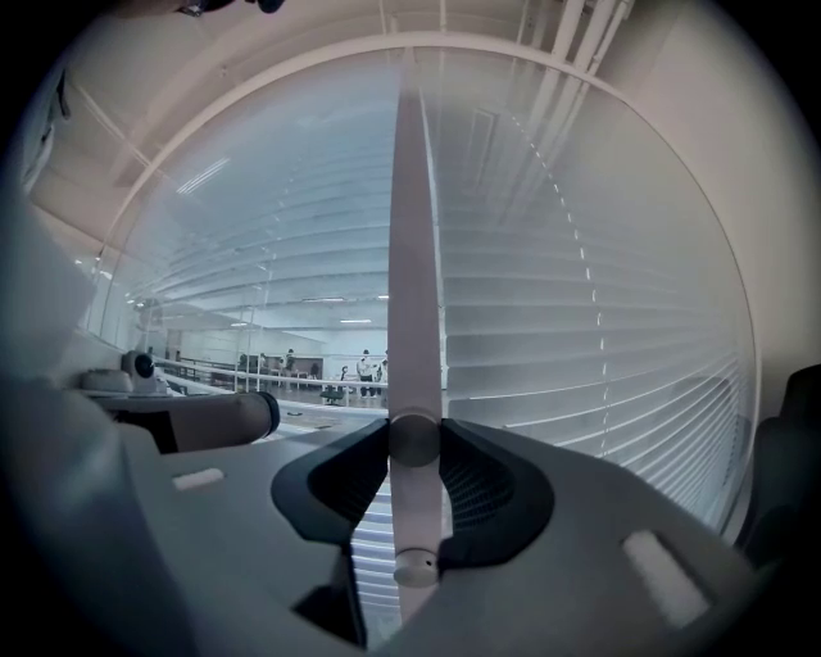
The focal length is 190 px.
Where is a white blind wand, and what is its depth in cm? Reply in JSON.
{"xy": [413, 320], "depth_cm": 11.2}
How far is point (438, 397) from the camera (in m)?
0.105
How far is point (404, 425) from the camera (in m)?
0.101
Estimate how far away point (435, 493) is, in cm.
9.5
